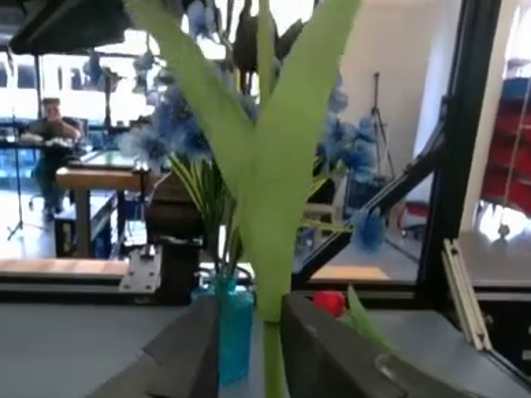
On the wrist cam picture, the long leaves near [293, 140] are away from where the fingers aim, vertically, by 0.041 m up.
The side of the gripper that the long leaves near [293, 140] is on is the right.
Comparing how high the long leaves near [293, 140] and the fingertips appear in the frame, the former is higher.
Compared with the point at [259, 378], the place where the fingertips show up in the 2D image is higher.
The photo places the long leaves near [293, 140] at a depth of 0.113 m.
